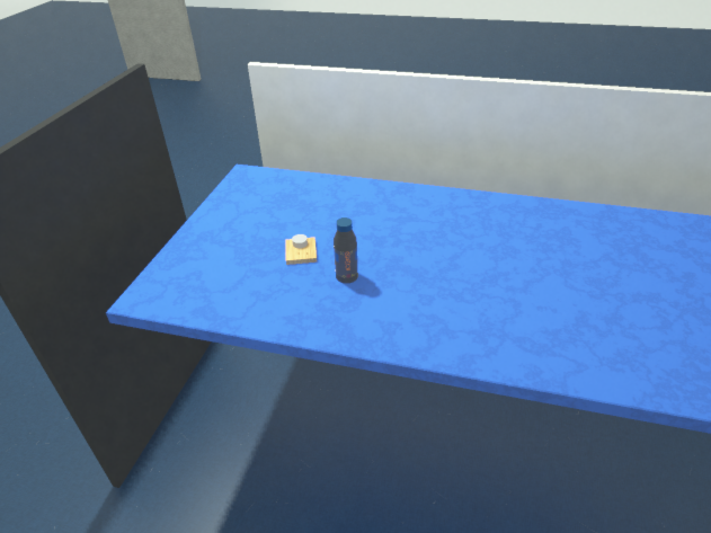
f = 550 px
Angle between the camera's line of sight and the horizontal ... 39°
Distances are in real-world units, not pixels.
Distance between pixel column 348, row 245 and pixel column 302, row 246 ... 164 mm
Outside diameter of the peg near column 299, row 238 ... 32 mm
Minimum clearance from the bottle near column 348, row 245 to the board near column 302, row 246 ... 56 mm
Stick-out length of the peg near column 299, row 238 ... 14 mm
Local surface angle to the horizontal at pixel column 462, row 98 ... 90°
